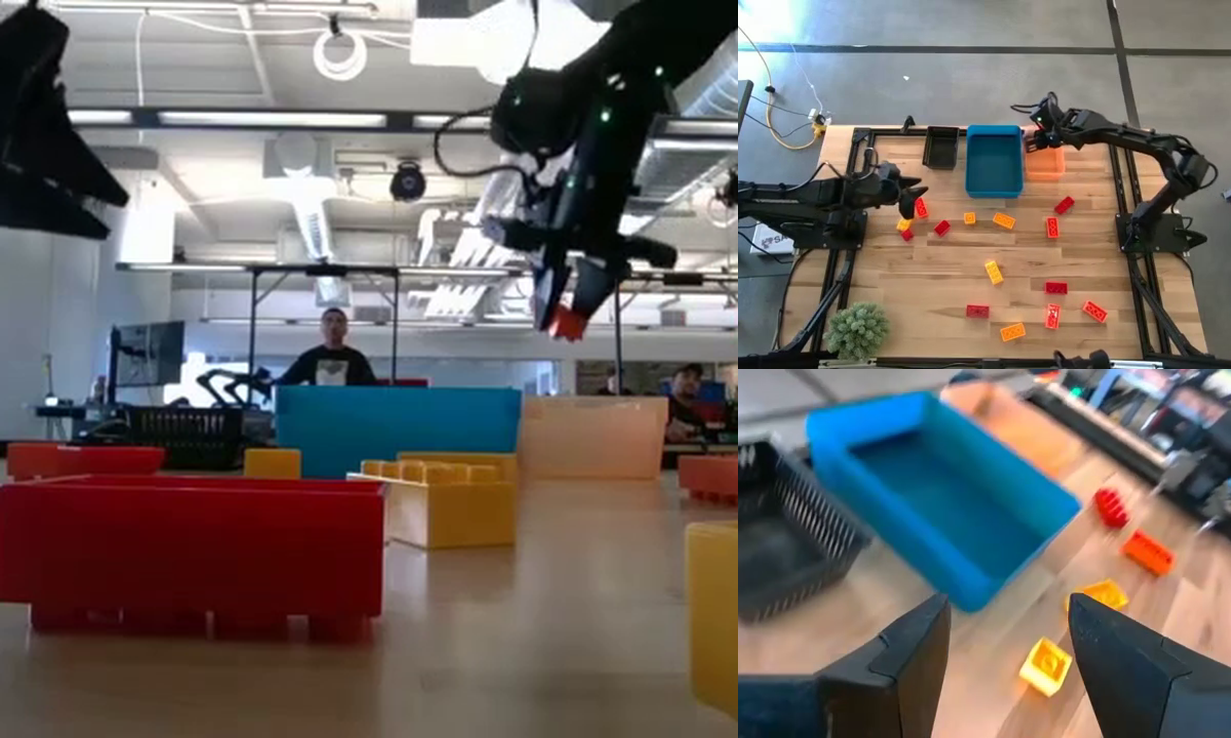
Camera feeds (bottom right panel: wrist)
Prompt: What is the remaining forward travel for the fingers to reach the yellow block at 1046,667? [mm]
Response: 142 millimetres

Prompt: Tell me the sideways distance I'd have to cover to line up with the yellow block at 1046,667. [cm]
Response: right 4.2 centimetres

